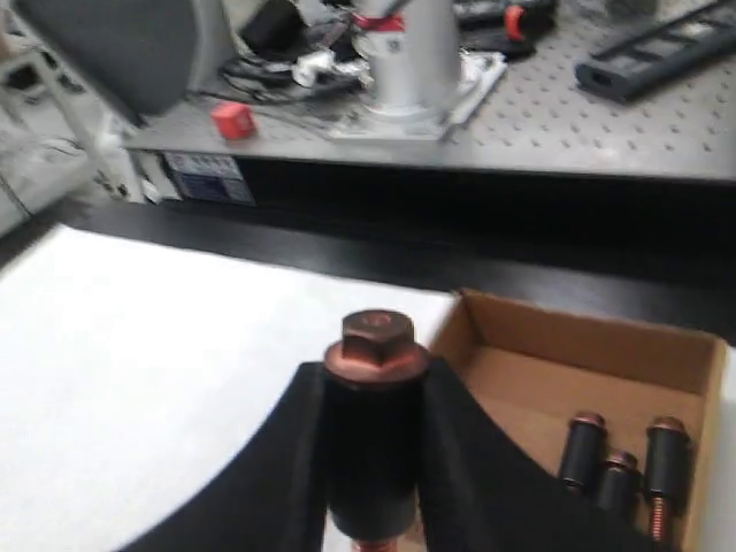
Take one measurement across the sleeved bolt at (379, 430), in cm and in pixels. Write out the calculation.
Real size ≈ 1.6 cm
Edges: (331, 430), (418, 430)
Size in the image = 418 − 331 = 87 px
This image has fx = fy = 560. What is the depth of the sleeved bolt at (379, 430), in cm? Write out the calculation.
Depth = focal length × real size ÷ size in the image = 560 × 1.6 ÷ 87 = 10.3 cm
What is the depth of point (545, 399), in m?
0.349
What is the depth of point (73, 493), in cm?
37.8
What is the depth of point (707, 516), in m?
0.270
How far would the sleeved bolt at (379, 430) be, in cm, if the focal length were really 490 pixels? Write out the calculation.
Depth = focal length × real size ÷ size in the image = 490 × 1.6 ÷ 87 = 9.0 cm
